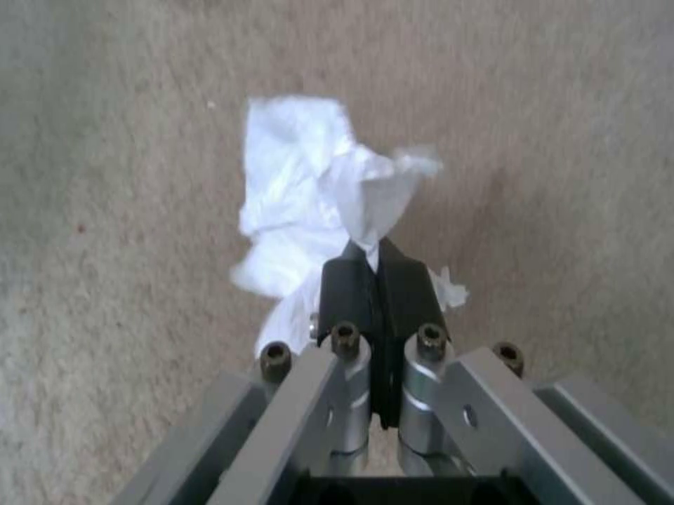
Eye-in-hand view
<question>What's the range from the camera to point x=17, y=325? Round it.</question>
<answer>roughly 7 inches</answer>
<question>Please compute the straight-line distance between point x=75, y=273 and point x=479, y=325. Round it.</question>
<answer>roughly 8 inches</answer>
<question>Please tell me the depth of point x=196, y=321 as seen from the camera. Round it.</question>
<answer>roughly 7 inches</answer>
